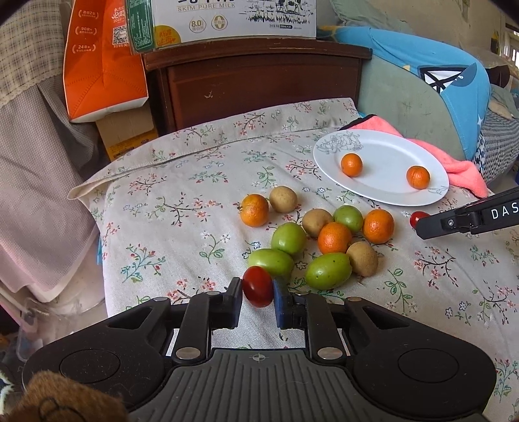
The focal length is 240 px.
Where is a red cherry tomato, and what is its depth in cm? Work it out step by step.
Location: (258, 286)
Endpoints: (256, 266), (259, 307)
Size in pixels = √((259 - 256)² + (307 - 266)²) = 41 px
Real size ≈ 2.6 cm
Distance from the camera = focal length · real size / size in pixels = 240 · 2.6 / 41 = 15.2 cm
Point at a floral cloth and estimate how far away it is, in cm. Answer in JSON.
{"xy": [164, 205], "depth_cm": 26.5}
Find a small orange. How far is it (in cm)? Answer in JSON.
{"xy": [336, 236], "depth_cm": 18.8}
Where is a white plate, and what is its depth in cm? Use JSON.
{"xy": [388, 155], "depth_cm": 32.6}
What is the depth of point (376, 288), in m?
0.18
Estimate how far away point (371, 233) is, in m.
0.20
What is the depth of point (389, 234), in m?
0.20
